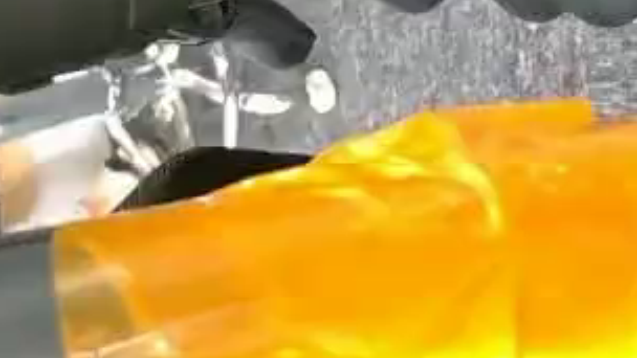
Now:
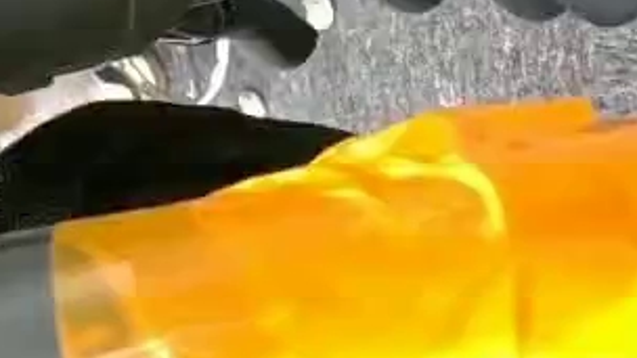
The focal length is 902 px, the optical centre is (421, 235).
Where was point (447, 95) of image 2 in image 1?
hidden
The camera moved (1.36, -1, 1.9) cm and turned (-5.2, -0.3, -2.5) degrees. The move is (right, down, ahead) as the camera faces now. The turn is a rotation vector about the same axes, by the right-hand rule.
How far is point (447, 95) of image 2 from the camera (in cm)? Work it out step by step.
In image 1: hidden, so can't triangulate
Depth ≈ 88.6 cm
